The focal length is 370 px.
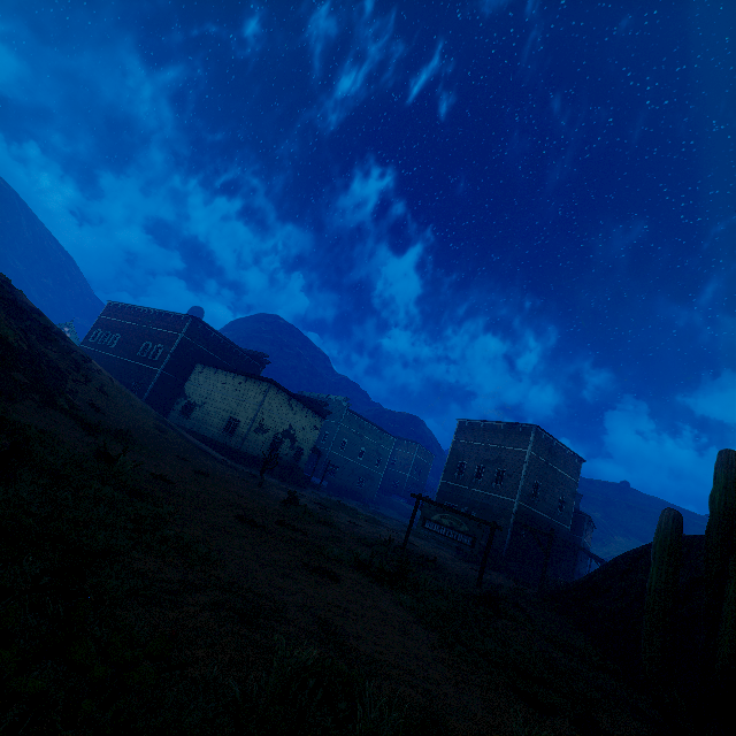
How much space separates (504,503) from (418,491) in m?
46.8

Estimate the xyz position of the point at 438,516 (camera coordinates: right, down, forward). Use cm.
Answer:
(269, 566, 1398)

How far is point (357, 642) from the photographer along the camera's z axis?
4.24m

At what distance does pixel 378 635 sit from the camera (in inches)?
188

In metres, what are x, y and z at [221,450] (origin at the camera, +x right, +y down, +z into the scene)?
(-12.40, 6.95, 31.12)

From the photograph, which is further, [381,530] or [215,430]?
[215,430]

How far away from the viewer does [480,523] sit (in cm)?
1336

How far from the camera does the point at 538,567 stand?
91.1ft

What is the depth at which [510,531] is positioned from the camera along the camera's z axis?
27.0 metres

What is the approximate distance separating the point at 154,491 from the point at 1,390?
19.8 ft

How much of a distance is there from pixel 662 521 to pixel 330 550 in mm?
6418

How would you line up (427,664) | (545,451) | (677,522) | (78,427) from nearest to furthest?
1. (427,664)
2. (677,522)
3. (78,427)
4. (545,451)

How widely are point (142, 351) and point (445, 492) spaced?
1306 inches

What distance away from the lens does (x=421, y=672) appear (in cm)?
416

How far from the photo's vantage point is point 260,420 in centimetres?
3183

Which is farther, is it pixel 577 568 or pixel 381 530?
pixel 577 568

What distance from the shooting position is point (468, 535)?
525 inches

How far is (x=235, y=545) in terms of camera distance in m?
6.19

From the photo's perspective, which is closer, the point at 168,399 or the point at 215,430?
the point at 215,430

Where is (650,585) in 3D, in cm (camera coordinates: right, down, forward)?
(427, 329, 556)

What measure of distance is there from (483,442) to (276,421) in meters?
18.7

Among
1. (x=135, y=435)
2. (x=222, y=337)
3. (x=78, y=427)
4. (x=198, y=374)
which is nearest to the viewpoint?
(x=78, y=427)

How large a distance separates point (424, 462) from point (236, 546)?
7109 cm
